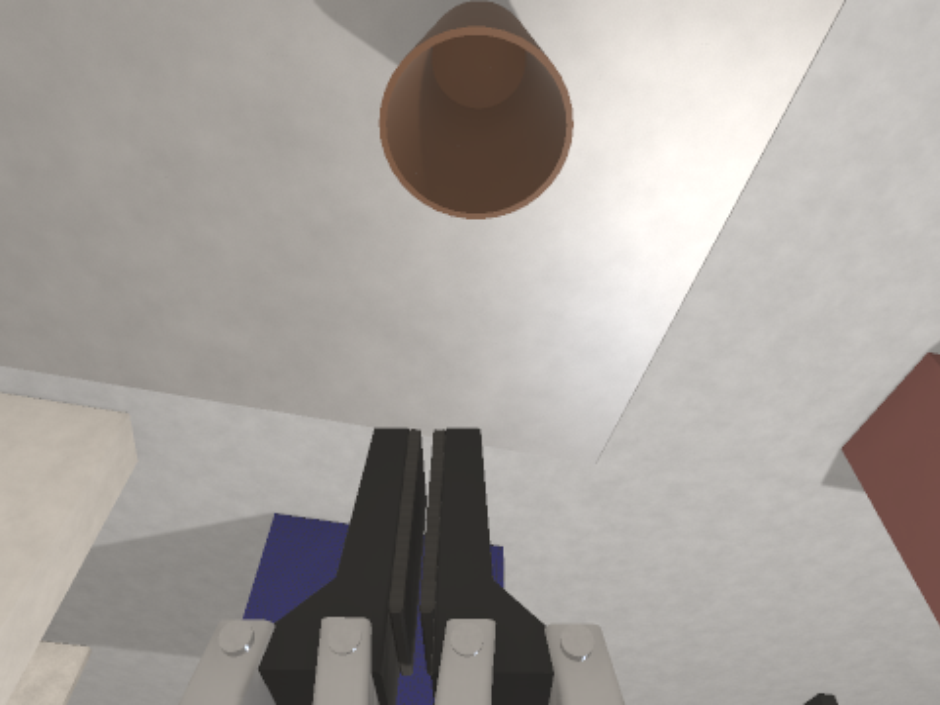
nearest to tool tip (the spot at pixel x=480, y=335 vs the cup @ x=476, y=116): The cup @ x=476, y=116.
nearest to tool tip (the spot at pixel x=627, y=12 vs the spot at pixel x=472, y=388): The spot at pixel x=627, y=12.
